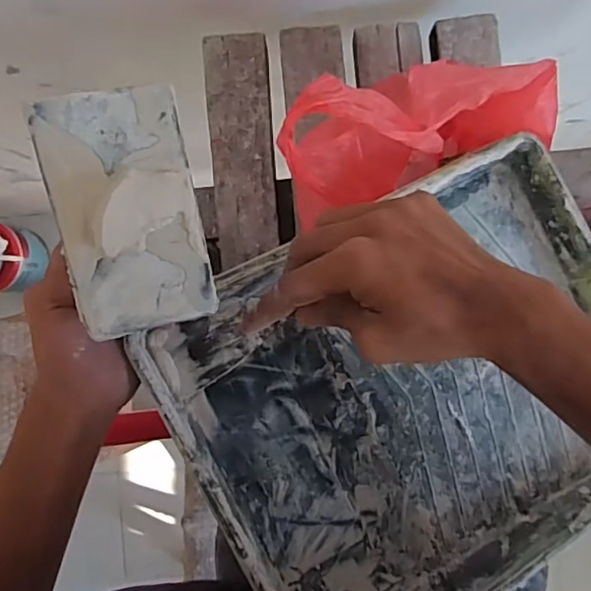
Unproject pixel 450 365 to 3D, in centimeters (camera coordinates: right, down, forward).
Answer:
(11.9, 5.4, 44.0)

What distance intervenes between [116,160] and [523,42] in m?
0.599

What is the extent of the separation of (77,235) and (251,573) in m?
0.226

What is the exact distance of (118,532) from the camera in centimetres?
158.7

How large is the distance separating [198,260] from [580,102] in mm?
874

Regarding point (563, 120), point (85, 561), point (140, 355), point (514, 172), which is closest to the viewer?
point (140, 355)

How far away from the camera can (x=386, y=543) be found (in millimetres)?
433

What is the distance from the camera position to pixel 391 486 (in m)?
0.430

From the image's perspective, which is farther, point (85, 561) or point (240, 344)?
point (85, 561)

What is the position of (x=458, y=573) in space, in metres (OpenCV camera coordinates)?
(0.120, 0.205, 0.418)

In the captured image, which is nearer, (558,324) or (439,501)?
(558,324)

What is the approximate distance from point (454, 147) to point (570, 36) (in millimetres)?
308

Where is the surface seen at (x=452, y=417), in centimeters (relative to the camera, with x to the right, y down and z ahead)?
(11.9, 9.3, 43.7)

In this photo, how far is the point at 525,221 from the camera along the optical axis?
0.467 m

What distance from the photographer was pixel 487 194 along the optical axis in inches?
18.17

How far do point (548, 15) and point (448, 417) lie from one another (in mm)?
472

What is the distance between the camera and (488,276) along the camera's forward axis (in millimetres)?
301

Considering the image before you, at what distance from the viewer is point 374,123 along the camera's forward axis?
38.4 cm

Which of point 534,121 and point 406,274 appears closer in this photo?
point 406,274

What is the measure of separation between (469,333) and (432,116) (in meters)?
0.189

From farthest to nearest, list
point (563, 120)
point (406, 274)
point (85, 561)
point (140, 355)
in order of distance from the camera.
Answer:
point (85, 561) > point (563, 120) > point (140, 355) > point (406, 274)

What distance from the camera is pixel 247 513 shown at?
0.421 m

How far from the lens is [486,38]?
550 mm
